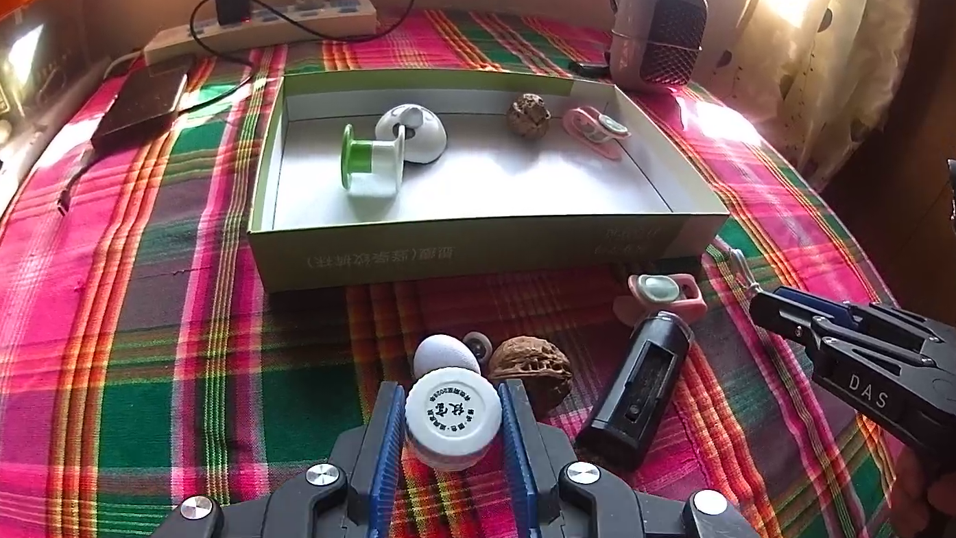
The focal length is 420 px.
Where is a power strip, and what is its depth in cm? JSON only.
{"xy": [265, 29], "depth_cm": 33.9}
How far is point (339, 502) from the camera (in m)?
0.072
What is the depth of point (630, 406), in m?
0.135
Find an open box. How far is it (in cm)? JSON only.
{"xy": [484, 248], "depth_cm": 17.5}
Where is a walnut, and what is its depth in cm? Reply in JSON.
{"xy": [529, 116], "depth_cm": 24.8}
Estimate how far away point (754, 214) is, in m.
0.267
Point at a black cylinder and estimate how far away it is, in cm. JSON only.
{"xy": [638, 396], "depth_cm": 13.8}
